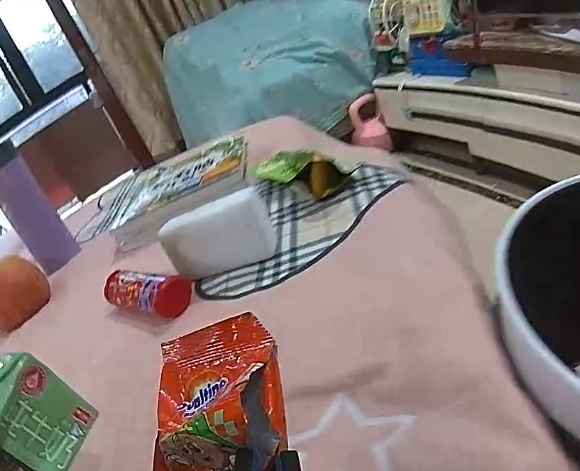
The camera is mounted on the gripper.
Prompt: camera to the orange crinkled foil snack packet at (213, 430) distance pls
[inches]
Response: 4.4 inches

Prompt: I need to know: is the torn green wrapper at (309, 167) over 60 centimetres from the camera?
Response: no

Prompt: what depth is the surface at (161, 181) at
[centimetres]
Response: 55.5 centimetres

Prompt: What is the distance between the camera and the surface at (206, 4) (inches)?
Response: 90.9 inches

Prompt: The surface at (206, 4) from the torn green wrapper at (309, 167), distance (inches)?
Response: 95.2 inches

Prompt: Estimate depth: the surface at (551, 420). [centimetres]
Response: 13.0 centimetres

